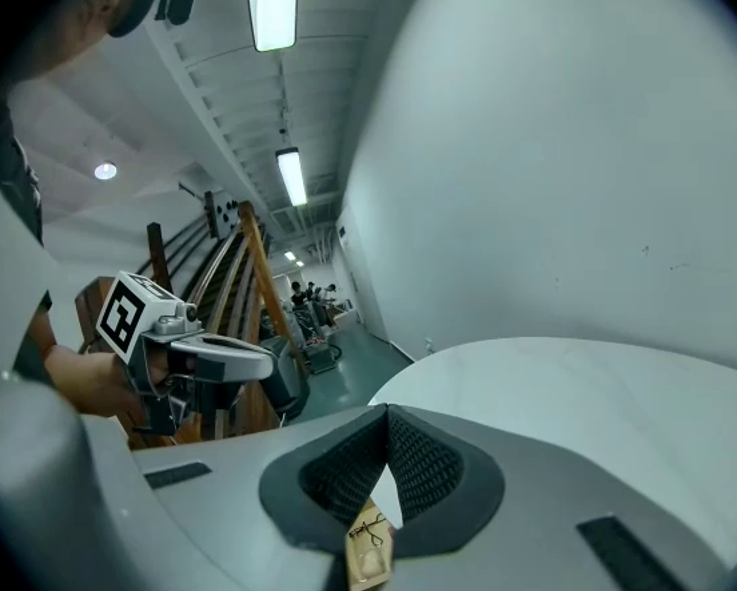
Is the surface at (548, 177) nearer than 80 cm to the camera or not? Reply YES or NO. -> YES
Ranking the surface at (541, 352) and the surface at (417, 260) by distance from the camera, which comes out farther? -> surface at (417, 260)
Pick the nearer of the surface at (347, 229) and the surface at (227, 340). -> surface at (227, 340)
How far off is the surface at (334, 314) from whoever took this picture, in cm? -> 447.5
i need the depth for the surface at (553, 395)
[cm] -> 25.6
Length of the straight line joining the surface at (553, 395) and the surface at (417, 260), in cm? -> 109.1
